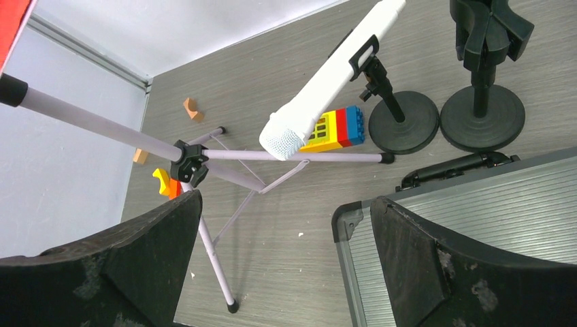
<question>Straight-line distance, point (275, 177) to point (54, 229) in mm? No need to be exact. Return JSON.</question>
<answer>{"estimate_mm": 626}</answer>
<question>Camera-to-point (41, 145) range in mm? No need to be exact. Return JSON.</question>
<answer>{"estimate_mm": 763}</answer>
<question>Need depth of point (275, 177) from the camera. Answer in mm. No need to be exact. Return JSON.</question>
<answer>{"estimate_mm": 613}</answer>
<question>Who's closer to the camera, point (291, 178) or point (54, 229)? Return JSON.</question>
<answer>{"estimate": "point (291, 178)"}</answer>
<question>How far does point (535, 246) lie from the point of view of this shot in mm? No need to be exact. Return JSON.</question>
<answer>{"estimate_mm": 294}</answer>
<question>am i right that point (481, 257) is further from camera than point (208, 187)
Return JSON.</question>
<answer>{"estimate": false}</answer>
